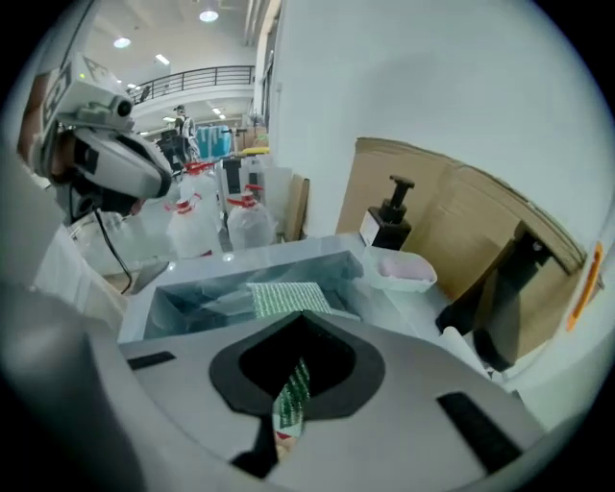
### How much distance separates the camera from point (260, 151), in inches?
~64.9in

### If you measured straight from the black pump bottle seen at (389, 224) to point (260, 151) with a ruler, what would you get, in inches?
~77.4in

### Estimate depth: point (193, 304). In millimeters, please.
~203mm

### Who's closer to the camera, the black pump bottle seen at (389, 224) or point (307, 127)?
The black pump bottle seen at (389, 224)

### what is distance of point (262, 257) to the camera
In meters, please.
~0.231m

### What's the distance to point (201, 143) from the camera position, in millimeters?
~1379mm

